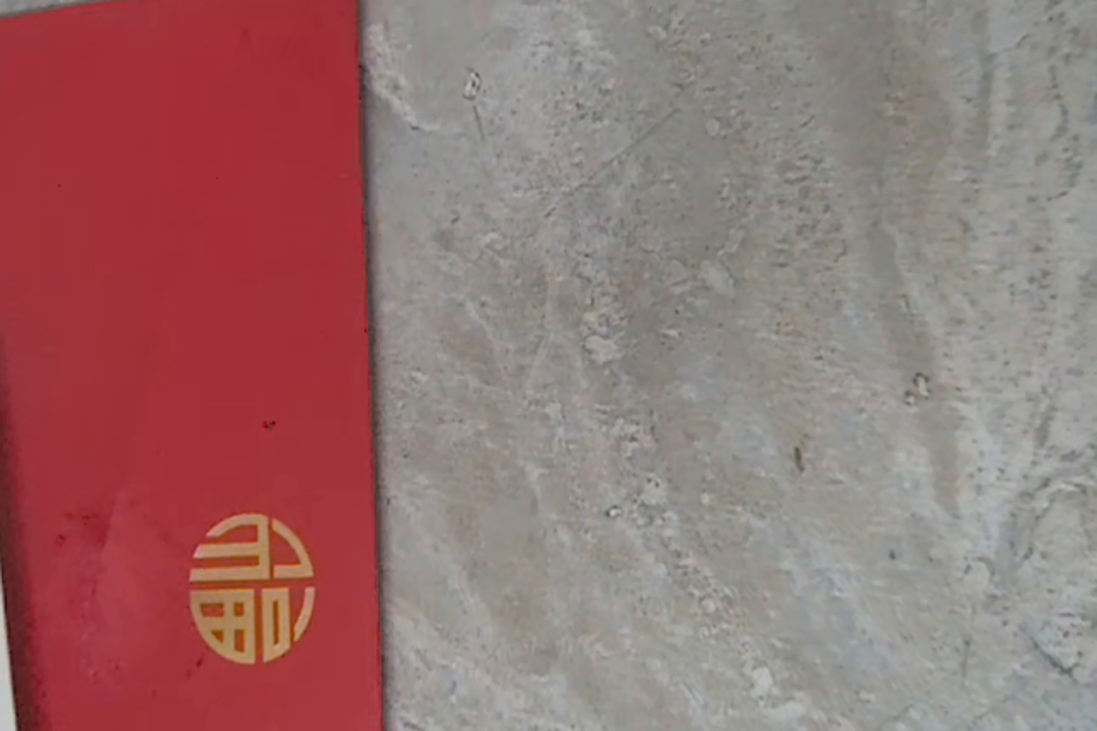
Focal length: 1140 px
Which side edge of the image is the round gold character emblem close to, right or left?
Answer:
Left
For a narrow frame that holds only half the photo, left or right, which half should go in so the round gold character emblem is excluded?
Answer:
Right
